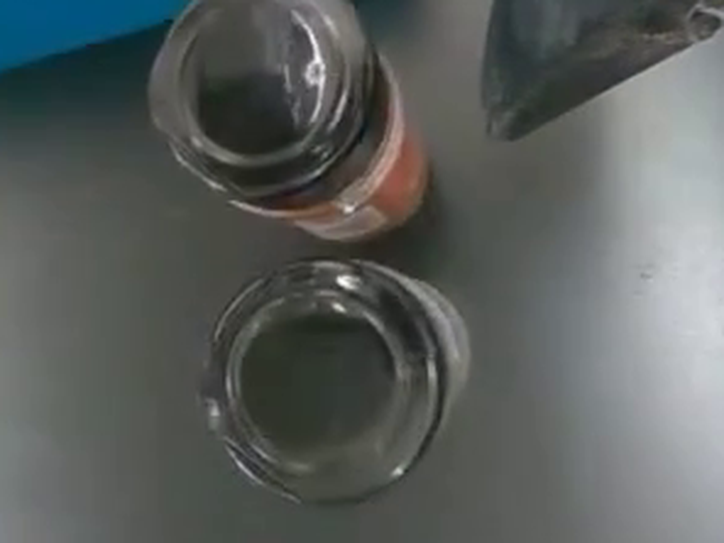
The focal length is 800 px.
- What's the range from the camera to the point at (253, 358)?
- 143 millimeters
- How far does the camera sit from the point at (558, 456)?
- 237 millimeters
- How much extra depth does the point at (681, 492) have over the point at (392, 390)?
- 91 millimeters
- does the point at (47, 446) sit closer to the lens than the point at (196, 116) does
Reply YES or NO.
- NO
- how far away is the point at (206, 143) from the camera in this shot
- 147 millimeters
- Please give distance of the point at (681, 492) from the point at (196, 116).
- 170 millimeters
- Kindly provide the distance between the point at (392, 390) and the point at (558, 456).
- 114 millimeters
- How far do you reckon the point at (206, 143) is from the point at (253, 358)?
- 41 millimeters
